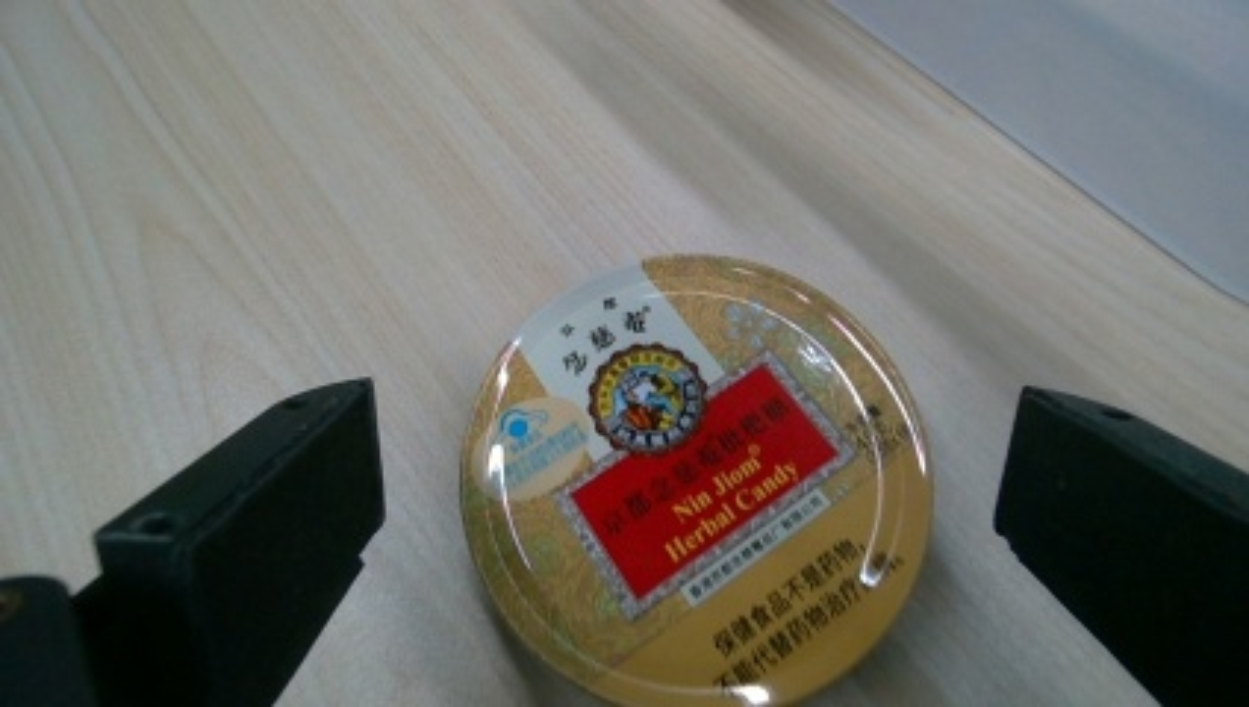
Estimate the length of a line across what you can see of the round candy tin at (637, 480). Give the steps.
Real span ≈ 6.8 cm
Opposite edges: (463, 480), (929, 480)
Span in pixels = 929 - 463 = 466 px
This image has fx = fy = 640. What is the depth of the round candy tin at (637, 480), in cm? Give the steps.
Distance = focal length · real span / span in pixels = 640 · 6.8 / 466 = 9.3 cm
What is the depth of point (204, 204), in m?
0.149
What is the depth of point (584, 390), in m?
0.100
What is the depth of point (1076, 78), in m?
0.147
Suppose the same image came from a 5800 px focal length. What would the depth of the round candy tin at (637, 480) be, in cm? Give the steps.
Distance = focal length · real span / span in pixels = 5800 · 6.8 / 466 = 84.6 cm
